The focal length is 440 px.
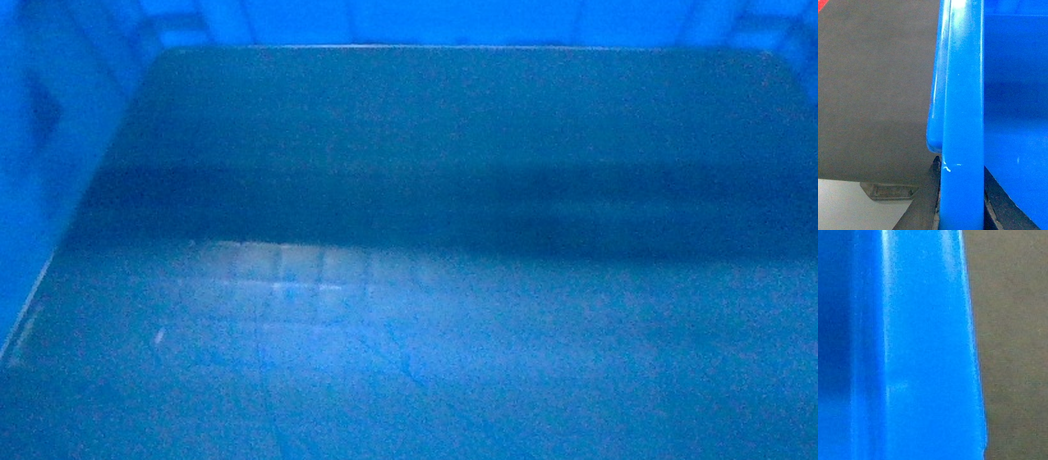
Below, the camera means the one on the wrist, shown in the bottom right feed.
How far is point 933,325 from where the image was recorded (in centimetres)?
7.5

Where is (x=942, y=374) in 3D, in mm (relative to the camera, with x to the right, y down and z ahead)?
(1, 5, 72)

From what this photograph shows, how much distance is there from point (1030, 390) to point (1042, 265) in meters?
0.23

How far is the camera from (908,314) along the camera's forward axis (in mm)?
75

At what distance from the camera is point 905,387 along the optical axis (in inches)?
2.77

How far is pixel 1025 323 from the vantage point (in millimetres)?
499

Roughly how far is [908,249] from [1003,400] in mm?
337

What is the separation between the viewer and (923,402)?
0.07 m

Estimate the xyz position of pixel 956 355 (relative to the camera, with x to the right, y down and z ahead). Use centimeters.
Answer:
(0.4, 0.2, 7.3)

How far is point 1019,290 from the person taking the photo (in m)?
0.54

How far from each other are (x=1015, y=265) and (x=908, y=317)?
529 millimetres

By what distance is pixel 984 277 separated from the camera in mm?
545

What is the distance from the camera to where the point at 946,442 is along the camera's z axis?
0.227ft

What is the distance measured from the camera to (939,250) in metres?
0.08

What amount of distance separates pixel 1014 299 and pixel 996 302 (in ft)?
0.08

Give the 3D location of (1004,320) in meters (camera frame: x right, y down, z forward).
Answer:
(0.075, -0.025, 0.495)
